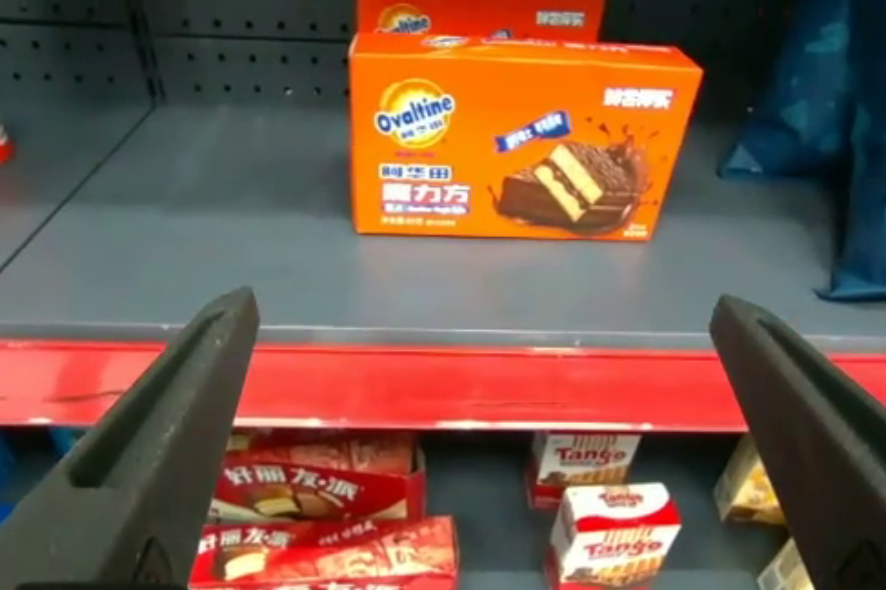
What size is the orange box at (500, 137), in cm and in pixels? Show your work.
Real size ≈ 18.0 cm
Endpoints: (352, 132), (679, 145)
Apparent size = √((679 - 352)² + (145 - 132)²) = 327 px
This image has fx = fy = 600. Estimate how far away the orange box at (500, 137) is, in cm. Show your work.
Depth = focal length · real size / apparent size = 600 · 18.0 / 327 = 33.0 cm
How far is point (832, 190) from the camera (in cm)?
42.0
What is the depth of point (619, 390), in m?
0.299
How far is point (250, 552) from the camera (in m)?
0.512
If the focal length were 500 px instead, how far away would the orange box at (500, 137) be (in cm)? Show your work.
Depth = focal length · real size / apparent size = 500 · 18.0 / 327 = 27.5 cm
